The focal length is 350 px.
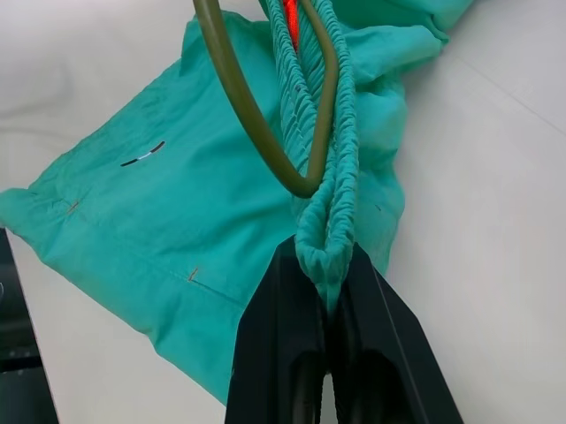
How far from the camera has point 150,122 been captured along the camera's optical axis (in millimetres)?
209

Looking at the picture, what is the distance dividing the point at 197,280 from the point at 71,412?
0.093m

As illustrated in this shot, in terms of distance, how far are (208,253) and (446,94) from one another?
0.700ft

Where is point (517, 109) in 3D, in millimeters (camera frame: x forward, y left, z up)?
(254, -173, 76)

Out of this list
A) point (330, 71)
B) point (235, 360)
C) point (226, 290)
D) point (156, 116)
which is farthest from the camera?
point (156, 116)

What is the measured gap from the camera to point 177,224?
0.526 feet

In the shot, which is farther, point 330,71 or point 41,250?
point 41,250

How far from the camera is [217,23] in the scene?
0.063 m

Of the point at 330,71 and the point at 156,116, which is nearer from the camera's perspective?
the point at 330,71

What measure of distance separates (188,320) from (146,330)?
0.069ft

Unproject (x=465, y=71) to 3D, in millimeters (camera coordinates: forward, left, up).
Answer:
(269, -143, 110)

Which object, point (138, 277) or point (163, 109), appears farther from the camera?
point (163, 109)

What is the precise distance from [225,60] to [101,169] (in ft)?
0.516

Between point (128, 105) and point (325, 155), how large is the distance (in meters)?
0.204

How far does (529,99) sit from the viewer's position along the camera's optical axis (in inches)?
10.19

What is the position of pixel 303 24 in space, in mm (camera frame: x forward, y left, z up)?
(113, -7, 62)

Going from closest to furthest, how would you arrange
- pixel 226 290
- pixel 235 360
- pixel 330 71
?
pixel 235 360 < pixel 330 71 < pixel 226 290

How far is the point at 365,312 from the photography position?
62mm

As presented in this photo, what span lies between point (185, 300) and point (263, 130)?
10.2 cm

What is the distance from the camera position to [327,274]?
0.064 m

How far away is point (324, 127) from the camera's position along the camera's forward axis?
0.263ft

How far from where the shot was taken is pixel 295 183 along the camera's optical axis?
73mm

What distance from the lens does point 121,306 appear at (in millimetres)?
151
